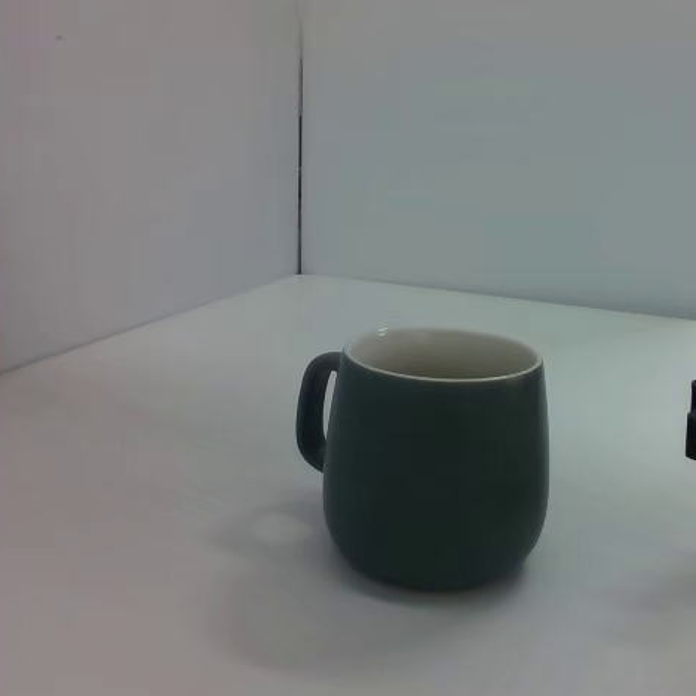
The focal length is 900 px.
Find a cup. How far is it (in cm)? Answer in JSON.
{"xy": [429, 453], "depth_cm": 33.5}
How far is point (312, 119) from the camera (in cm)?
86.0
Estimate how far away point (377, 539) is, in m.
0.350
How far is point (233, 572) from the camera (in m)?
0.361
